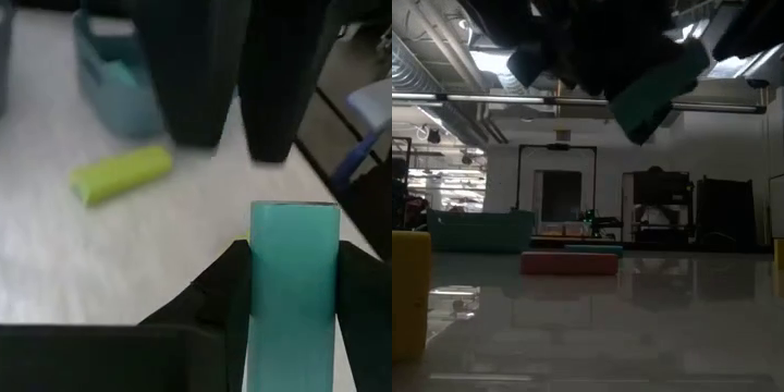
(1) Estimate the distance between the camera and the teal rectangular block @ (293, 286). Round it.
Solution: approximately 0.09m
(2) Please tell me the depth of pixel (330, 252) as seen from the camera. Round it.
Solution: approximately 0.09m
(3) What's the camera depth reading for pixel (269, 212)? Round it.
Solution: approximately 0.10m
